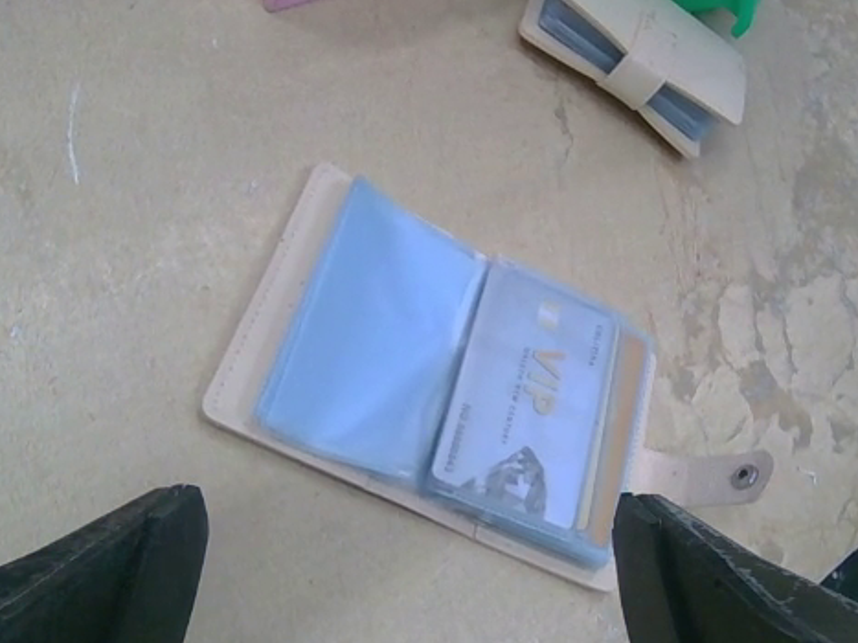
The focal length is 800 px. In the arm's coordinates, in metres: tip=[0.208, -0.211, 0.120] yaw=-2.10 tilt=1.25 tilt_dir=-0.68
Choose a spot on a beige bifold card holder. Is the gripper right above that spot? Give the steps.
Beige bifold card holder: at (429, 372)
Going straight down, the gripper lands at: (271, 576)
Offset right in the picture ≈ 0.046 m
Offset up in the picture ≈ 0.071 m
Picture right, in the arm's axes = (cos(yaw), sin(yaw)) = (cos(-2.10), sin(-2.10)) = (-0.505, -0.863)
Picture up, in the arm's axes = (-sin(yaw), cos(yaw)) = (0.863, -0.505)
Move = offset right × picture right + offset up × picture up = 0.046 × (-0.505, -0.863) + 0.071 × (0.863, -0.505) = (0.038, -0.076) m
Goal = tip + move = (0.208, -0.211) + (0.038, -0.076) = (0.246, -0.287) m
Distance to move = √(0.038² + (-0.076)²) = 0.085 m
Lined up (within 0.02 m)? 0.085 ≥ 0.02, so no
